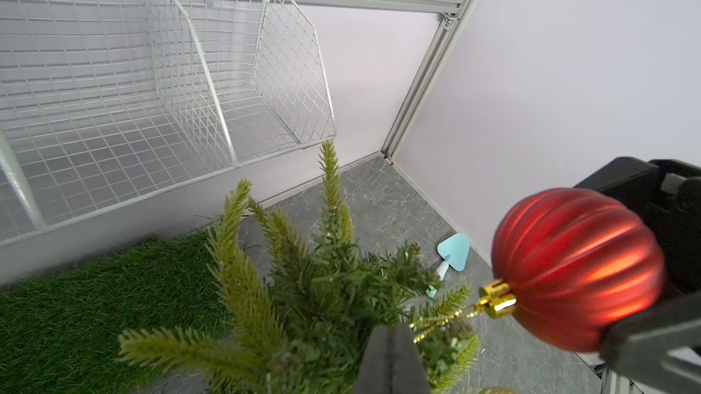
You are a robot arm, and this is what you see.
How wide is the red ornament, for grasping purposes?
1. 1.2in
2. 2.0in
2.
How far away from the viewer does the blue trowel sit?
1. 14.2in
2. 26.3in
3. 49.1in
2.
